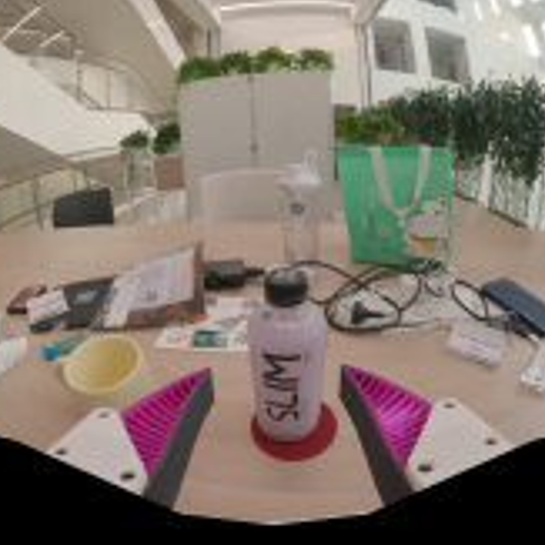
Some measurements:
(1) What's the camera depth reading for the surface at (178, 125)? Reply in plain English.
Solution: I'd say 284.0 cm.
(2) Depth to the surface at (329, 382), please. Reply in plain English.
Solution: Depth: 33.2 cm.
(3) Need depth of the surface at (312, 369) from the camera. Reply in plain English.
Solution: Approximately 21.8 cm.
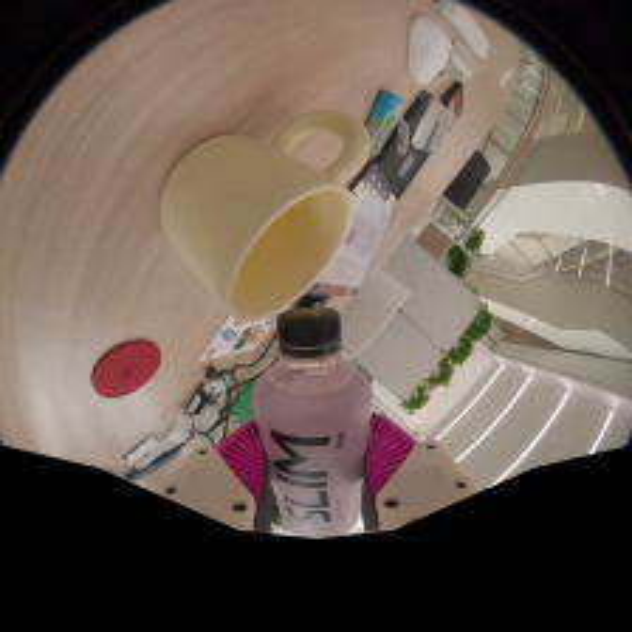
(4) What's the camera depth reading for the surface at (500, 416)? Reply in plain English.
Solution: I'd say 527.2 cm.
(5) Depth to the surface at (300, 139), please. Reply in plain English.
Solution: Depth: 13.4 cm.
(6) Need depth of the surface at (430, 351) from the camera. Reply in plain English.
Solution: Approximately 265.4 cm.
